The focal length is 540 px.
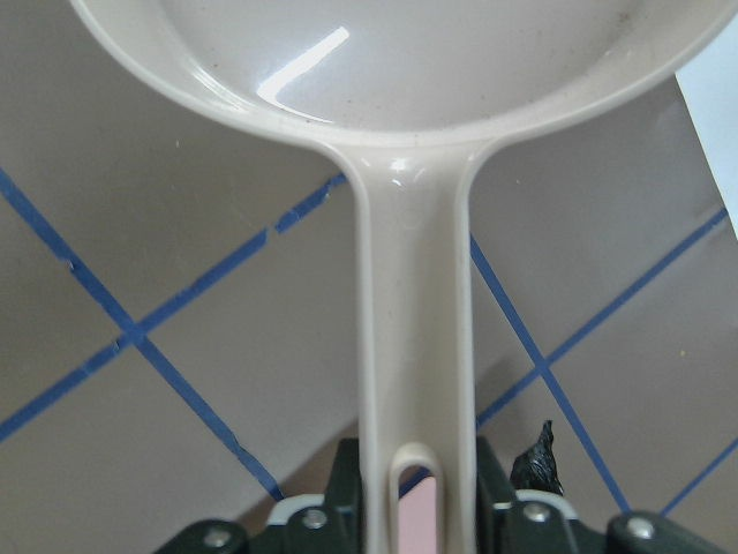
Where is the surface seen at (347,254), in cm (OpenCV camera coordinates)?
(-1.7, -1.6, 38.7)

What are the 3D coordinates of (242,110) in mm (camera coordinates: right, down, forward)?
(-41, -53, 172)

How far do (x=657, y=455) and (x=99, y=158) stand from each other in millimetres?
540

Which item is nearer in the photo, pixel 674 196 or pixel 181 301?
pixel 181 301

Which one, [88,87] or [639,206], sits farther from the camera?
[639,206]

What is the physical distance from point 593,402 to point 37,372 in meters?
0.44

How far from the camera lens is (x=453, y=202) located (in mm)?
142

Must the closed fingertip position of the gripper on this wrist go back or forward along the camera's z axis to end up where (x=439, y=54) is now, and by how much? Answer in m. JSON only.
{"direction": "forward", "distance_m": 0.029}

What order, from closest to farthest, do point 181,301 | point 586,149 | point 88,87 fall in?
point 88,87
point 181,301
point 586,149

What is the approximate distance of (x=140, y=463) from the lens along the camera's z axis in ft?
1.21

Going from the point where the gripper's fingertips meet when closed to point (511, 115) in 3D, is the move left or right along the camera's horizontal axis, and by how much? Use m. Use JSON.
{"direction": "right", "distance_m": 0.034}

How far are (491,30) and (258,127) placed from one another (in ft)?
0.31

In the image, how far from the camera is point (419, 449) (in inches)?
5.55

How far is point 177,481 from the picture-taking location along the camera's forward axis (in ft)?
1.24

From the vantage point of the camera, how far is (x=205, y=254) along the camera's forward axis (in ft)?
1.17

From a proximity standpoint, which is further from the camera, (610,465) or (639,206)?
(610,465)

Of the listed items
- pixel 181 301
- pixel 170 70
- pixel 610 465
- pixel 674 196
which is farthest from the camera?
pixel 610 465

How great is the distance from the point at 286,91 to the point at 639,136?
363 millimetres

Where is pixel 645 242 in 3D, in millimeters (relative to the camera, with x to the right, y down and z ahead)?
(239, -30, 468)

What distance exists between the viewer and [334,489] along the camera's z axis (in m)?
0.13

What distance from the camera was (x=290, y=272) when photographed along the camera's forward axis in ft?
1.24

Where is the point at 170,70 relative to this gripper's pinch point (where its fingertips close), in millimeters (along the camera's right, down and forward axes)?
(-73, -120, 3)

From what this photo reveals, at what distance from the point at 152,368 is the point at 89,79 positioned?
0.607ft

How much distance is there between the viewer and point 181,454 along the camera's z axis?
375 millimetres

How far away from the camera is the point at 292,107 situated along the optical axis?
0.19 metres

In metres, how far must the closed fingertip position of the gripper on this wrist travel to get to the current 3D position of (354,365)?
0.24

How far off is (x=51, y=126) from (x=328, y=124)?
22.1 cm
